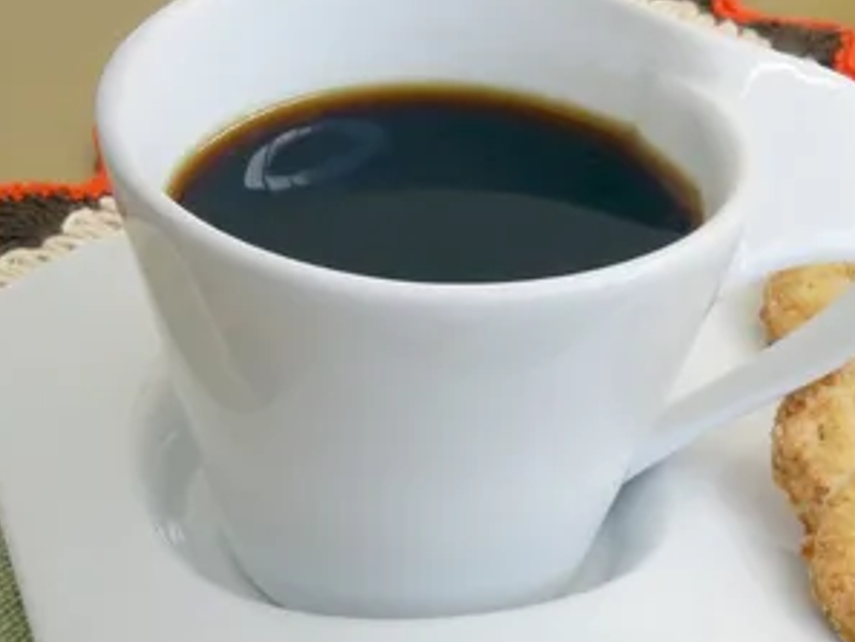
**Of the cup rim and the spot at pixel (709, 545), which has the smaller depth?
A) the cup rim B) the spot at pixel (709, 545)**
A

**Of the spot at pixel (56, 136) and the white coffee cup, which has the smaller depth?
A) the white coffee cup B) the spot at pixel (56, 136)**
A

**How far from the saucer located at (649, 580) is the cup rim located at (361, 280)?
A) 2.7 cm B) 4.4 cm C) 11.7 cm D) 7.2 cm**
D

**What is the distance between the white coffee cup located at (479, 369) and the black coffee located at (436, 185), measured point to point?
A) 2.5 cm B) 4.6 cm**
B

